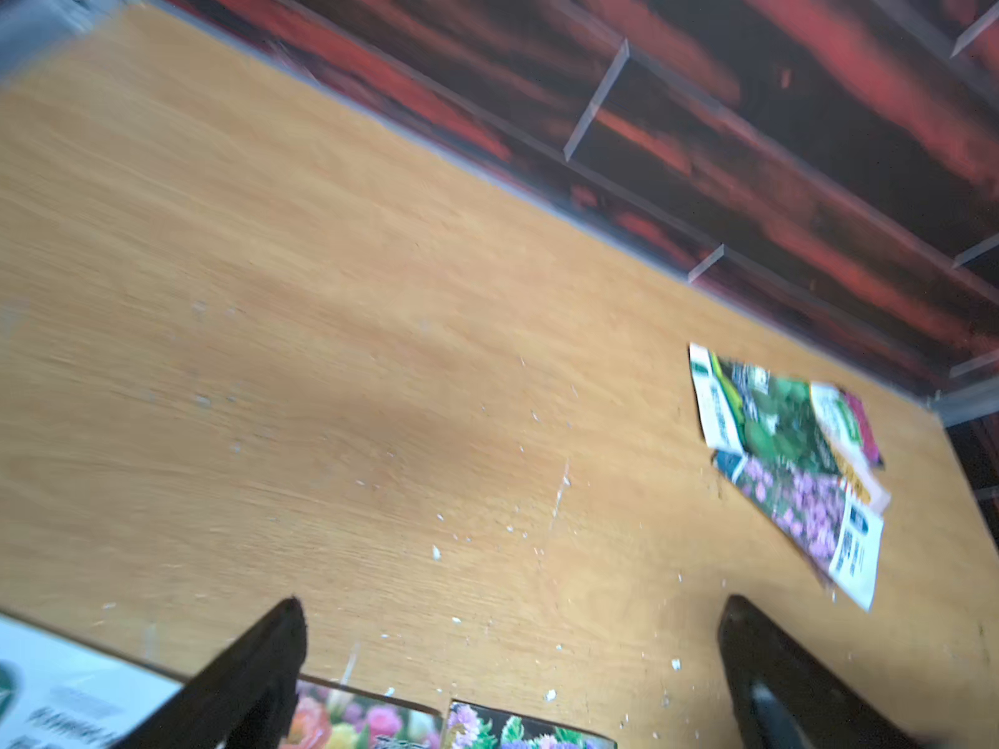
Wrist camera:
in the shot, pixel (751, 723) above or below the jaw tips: below
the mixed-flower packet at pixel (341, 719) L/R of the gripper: left
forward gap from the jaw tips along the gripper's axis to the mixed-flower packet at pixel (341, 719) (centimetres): 5.6
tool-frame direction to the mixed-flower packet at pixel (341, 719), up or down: down
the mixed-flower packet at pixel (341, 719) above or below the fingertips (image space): below
